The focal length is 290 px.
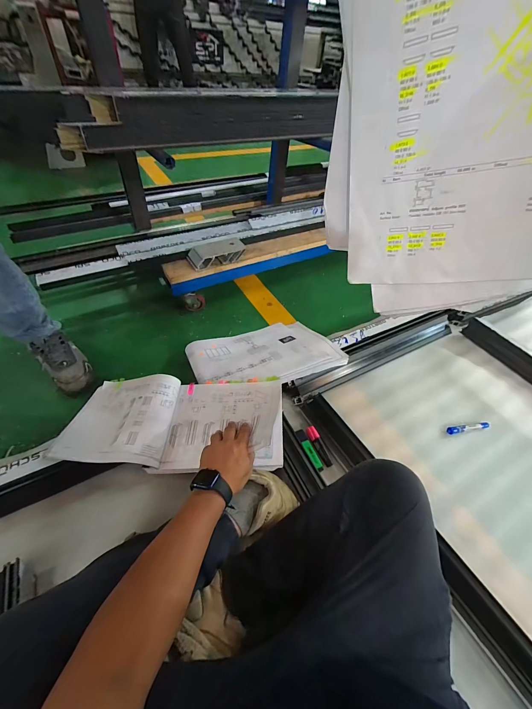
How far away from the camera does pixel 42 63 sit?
1.313m

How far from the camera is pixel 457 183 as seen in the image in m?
0.254

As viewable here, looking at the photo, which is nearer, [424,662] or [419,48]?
[419,48]

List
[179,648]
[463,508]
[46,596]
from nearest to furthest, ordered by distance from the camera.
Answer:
[46,596] < [179,648] < [463,508]

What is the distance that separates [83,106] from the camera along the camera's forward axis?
0.663 m

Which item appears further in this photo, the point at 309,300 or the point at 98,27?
the point at 309,300

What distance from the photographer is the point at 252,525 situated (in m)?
0.539

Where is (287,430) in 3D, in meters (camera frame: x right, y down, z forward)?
(0.056, 0.199, 0.744)

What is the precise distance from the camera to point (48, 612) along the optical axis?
0.328 metres

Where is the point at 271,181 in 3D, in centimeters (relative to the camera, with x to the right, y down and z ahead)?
(2.3, -75.0, 123.5)

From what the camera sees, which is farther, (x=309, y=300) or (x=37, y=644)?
(x=309, y=300)

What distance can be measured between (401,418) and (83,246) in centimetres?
117.7

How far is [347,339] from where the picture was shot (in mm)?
915

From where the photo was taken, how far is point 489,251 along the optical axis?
274 mm

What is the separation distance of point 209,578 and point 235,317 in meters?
0.777

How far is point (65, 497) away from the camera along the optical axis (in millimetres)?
591

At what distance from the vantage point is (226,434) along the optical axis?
0.576 m

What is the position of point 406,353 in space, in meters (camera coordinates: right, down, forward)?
(0.500, -0.005, 1.016)

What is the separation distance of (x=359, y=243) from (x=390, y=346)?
75.2cm

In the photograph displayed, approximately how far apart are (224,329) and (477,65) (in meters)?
0.863

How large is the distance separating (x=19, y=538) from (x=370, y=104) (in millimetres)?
882

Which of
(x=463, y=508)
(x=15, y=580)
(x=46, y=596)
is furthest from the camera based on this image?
(x=463, y=508)

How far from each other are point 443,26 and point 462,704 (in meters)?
0.753
